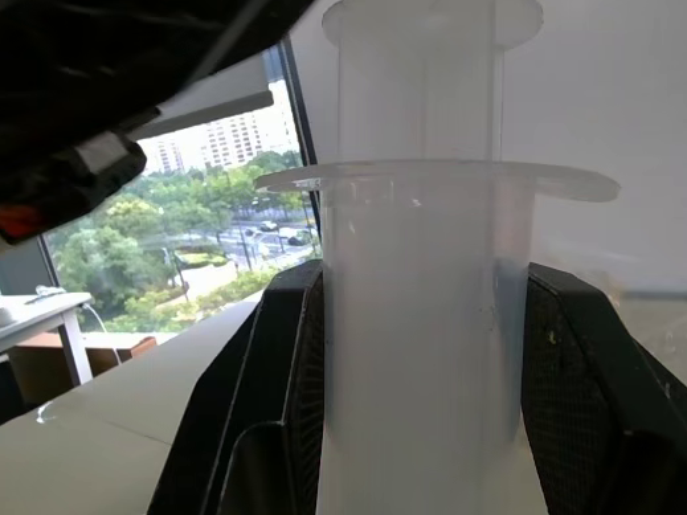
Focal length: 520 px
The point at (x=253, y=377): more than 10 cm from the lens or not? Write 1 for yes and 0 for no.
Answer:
0
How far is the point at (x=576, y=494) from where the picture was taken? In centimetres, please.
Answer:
From the viewpoint of this photo, the point at (x=576, y=494) is 6.5 cm away.
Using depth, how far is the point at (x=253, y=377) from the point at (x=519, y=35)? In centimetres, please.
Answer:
Measured in 3D, the distance from the point at (x=253, y=377) to the point at (x=519, y=35) is 7.3 cm.
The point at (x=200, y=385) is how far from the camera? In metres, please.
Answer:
Seen from the camera, the point at (x=200, y=385) lies at a depth of 0.065 m.
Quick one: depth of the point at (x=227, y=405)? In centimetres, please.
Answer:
The depth of the point at (x=227, y=405) is 6.2 cm.
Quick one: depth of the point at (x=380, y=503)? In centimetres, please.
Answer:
Seen from the camera, the point at (x=380, y=503) lies at a depth of 8.7 cm.
